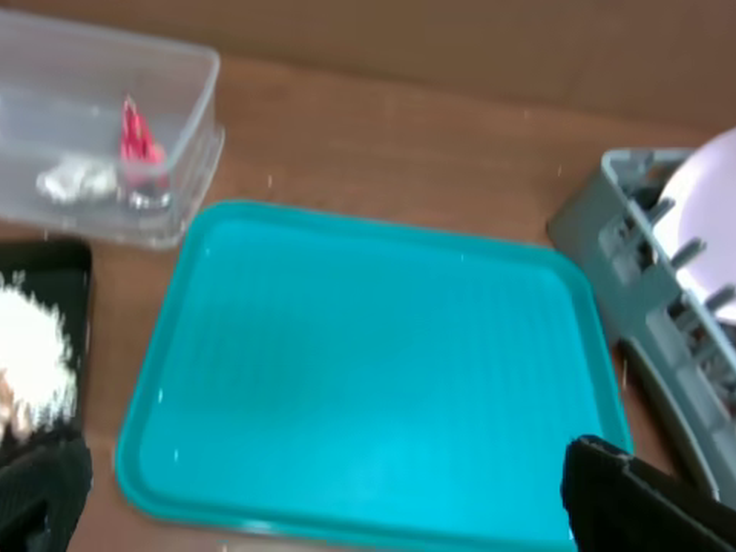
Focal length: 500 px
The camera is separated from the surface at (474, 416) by 43.6 centimetres.
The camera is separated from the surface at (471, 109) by 70.3 centimetres.
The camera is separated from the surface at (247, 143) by 58.1 centimetres.
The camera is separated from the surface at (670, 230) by 52.2 centimetres.
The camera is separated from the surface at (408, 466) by 39.9 centimetres.
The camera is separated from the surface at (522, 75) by 70.8 centimetres.
